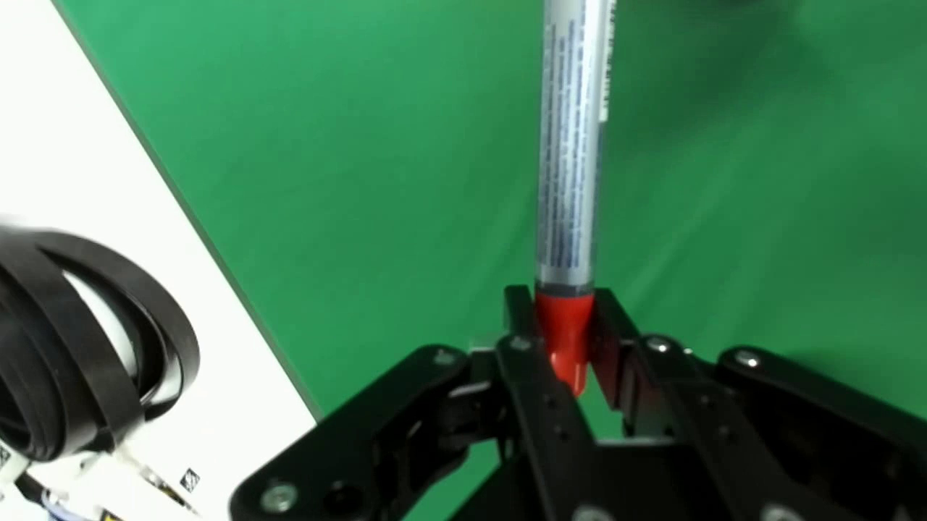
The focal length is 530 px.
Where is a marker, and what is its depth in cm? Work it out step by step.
Pixel: (568, 180)
Edge pixels: (539, 195), (596, 197)
Span in the image = sqrt((596 - 539)^2 + (197 - 195)^2) = 57 px
Physical span: about 1.5 cm
Distance from the camera = focal length * physical span / span in the image = 530 * 1.5 / 57 = 13.9 cm
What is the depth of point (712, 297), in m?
0.339
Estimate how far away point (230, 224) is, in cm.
37.0
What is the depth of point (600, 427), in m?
0.407
